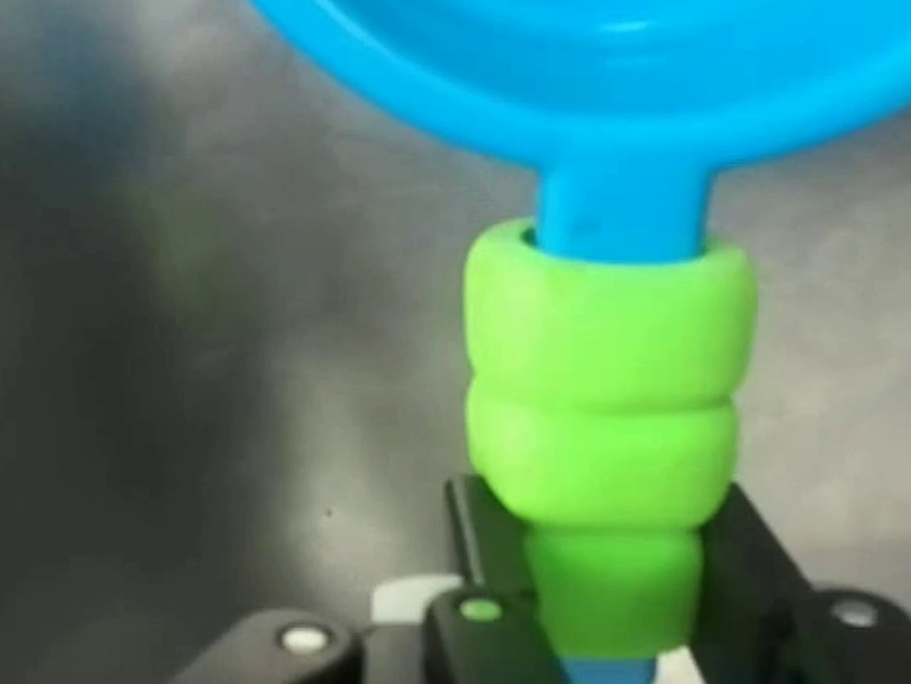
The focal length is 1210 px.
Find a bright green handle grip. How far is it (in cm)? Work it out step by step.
Pixel: (605, 343)
Edges: (470, 431), (736, 461)
Apparent size = sqrt((736 - 470)^2 + (461 - 431)^2) = 268 px
Actual size: about 3.4 cm
Depth = focal length * actual size / apparent size = 1210 * 3.4 / 268 = 15.4 cm
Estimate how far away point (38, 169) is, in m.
0.252
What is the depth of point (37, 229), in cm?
25.3
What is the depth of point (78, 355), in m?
0.261
